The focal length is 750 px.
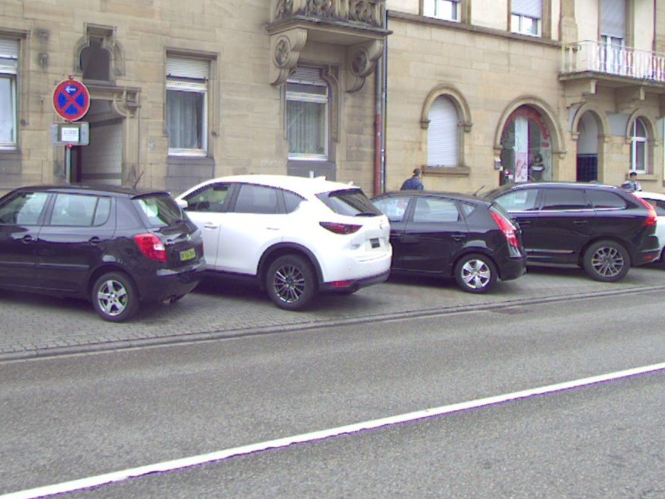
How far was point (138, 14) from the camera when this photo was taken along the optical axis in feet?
47.3

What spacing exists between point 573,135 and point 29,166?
18357mm

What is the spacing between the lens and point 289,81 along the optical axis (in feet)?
58.9

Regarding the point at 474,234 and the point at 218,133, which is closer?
the point at 474,234

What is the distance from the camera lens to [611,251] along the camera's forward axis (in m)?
14.3

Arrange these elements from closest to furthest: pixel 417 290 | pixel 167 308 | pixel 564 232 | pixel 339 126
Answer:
pixel 167 308 → pixel 417 290 → pixel 564 232 → pixel 339 126

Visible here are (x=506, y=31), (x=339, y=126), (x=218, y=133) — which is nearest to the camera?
(x=218, y=133)

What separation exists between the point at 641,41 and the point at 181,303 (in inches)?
876

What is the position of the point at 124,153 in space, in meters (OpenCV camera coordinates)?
(-4.21, -1.84, 14.66)

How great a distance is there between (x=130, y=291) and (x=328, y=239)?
8.59 feet

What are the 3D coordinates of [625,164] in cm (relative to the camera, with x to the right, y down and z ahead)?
(944, -278, 2656)

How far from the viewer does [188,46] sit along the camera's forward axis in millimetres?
15256

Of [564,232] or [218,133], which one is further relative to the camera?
[218,133]

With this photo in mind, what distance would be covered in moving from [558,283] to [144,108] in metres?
8.24

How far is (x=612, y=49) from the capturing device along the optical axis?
2367 cm

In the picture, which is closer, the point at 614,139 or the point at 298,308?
the point at 298,308

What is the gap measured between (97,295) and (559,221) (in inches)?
353

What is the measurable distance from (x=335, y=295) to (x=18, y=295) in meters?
4.28

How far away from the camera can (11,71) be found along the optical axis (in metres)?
13.3

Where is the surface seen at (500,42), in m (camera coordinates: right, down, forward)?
(4.65, -5.63, 21.79)

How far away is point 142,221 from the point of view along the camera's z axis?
836 centimetres

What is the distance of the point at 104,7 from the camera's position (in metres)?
14.0

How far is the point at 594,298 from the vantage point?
11843 mm
